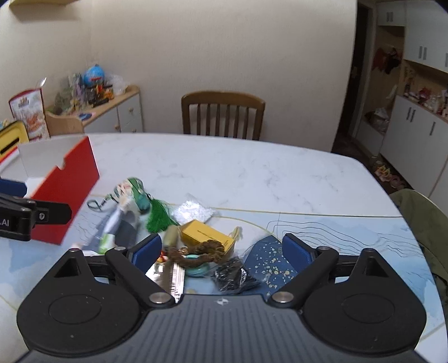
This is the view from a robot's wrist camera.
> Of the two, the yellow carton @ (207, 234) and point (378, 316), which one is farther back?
yellow carton @ (207, 234)
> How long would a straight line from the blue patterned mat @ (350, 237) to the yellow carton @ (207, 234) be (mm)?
255
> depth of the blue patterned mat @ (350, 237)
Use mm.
318
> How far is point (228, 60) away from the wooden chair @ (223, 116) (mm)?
329
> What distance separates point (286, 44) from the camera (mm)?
919
